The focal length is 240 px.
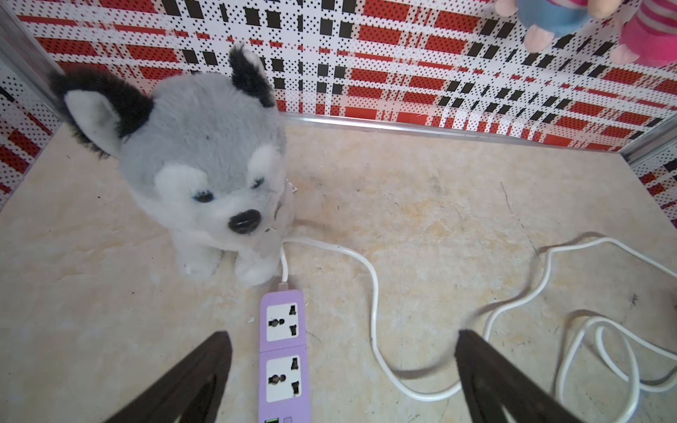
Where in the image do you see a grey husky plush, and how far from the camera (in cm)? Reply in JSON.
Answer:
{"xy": [205, 165], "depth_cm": 14.1}

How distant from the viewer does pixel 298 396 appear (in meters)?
0.239

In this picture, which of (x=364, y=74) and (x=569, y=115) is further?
(x=569, y=115)

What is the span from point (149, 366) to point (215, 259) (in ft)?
0.389

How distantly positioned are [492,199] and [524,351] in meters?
0.231

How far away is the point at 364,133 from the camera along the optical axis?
46.5cm

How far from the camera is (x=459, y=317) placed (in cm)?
32.8

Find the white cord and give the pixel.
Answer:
(374, 304)

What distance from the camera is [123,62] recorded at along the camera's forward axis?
1.297 ft

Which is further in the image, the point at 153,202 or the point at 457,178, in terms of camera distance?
the point at 457,178

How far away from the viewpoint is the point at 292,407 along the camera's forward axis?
23.5 cm

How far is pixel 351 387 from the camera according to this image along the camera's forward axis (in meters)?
0.273

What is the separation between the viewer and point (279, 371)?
24.5cm

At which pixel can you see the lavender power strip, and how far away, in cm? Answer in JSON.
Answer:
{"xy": [282, 351], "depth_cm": 25.2}

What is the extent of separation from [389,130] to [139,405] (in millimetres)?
488

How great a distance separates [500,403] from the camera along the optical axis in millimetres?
69

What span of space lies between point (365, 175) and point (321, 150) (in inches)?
3.54

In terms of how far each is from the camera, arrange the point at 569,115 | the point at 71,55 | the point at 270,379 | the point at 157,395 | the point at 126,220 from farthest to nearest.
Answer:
the point at 569,115 > the point at 71,55 > the point at 126,220 > the point at 270,379 > the point at 157,395

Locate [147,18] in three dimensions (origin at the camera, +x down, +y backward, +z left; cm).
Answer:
(-26.1, -34.6, 28.4)

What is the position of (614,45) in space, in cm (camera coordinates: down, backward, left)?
(-26.3, -40.6, -46.7)
